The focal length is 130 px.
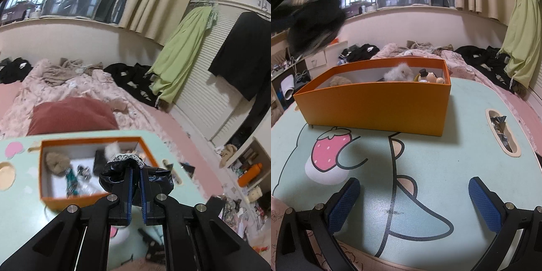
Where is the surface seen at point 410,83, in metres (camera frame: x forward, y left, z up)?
(0.122, -0.004, 0.052)

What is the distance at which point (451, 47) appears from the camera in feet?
3.156

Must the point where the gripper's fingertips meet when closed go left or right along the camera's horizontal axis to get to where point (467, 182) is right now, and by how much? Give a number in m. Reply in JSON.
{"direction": "right", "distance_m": 0.059}

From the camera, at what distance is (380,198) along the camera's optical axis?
119 millimetres

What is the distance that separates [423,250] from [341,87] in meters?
0.195

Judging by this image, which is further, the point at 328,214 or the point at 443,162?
the point at 443,162

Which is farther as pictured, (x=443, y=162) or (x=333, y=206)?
(x=443, y=162)

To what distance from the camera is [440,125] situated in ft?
0.513

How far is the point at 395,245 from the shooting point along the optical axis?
0.272 feet

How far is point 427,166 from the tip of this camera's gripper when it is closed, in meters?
0.025

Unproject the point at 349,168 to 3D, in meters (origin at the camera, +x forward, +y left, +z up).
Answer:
(0.145, 0.071, -0.040)

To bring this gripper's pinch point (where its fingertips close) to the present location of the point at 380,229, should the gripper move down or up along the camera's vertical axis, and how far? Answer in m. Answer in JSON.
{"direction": "down", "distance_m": 0.042}

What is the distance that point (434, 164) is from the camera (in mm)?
143

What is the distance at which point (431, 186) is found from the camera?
0.406 ft

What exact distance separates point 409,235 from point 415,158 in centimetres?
8.7

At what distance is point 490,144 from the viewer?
0.154 meters

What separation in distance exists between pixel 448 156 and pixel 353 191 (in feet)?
0.371

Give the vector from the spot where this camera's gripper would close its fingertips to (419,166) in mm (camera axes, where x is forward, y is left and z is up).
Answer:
(16, -8, 10)

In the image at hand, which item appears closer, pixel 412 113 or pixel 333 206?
pixel 333 206

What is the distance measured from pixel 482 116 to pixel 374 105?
0.180m

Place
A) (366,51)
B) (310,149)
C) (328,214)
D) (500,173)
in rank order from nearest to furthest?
1. (328,214)
2. (500,173)
3. (310,149)
4. (366,51)

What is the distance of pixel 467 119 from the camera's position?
0.196 meters

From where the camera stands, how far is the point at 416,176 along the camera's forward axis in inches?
5.28

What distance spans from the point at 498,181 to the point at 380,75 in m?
0.276

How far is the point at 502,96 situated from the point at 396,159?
0.699 m

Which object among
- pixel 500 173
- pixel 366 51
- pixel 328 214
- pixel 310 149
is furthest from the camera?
pixel 366 51

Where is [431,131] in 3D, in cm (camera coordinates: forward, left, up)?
(16.7, -3.3, 0.6)
